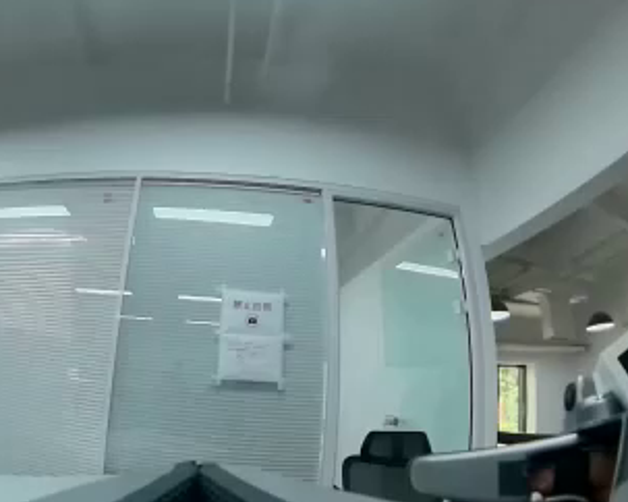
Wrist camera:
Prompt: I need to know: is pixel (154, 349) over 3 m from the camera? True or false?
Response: false

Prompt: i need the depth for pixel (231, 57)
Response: 1.91 m from the camera.

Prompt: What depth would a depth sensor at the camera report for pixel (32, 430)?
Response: The camera is 0.98 m from pixel (32, 430).

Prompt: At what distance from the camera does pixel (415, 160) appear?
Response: Somewhere near 2.38 m.

